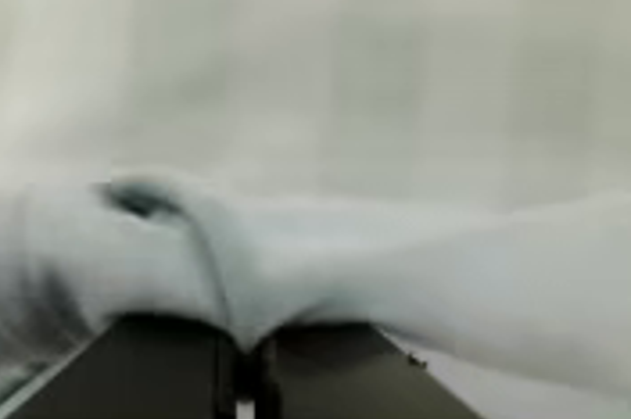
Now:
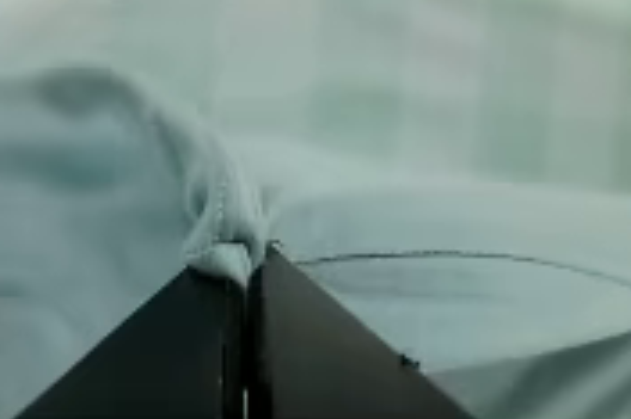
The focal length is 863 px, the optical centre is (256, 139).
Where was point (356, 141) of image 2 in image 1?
out of view
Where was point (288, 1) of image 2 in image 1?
out of view
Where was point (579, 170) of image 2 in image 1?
out of view
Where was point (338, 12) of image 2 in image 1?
out of view
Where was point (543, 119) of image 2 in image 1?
out of view
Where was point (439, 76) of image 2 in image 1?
out of view
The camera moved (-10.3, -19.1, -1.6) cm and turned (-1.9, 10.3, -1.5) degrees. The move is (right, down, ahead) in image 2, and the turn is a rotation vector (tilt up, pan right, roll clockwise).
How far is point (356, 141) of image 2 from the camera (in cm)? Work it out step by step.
Match in image 1: out of view, so can't triangulate
Depth by eye ≈ 31.8 cm
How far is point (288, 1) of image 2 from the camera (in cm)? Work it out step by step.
Match in image 1: out of view, so can't triangulate
Depth by eye ≈ 30.5 cm
